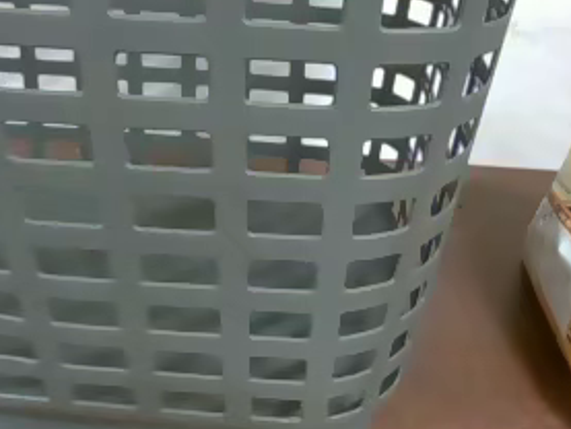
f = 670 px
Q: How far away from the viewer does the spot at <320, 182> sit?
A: 205 millimetres
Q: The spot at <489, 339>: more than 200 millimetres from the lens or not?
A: Yes
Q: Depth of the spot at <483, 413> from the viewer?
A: 336 millimetres
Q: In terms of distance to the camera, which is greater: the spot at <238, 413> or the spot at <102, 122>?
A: The spot at <238, 413>
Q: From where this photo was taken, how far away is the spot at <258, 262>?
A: 232 millimetres
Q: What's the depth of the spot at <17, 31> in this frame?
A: 184 millimetres
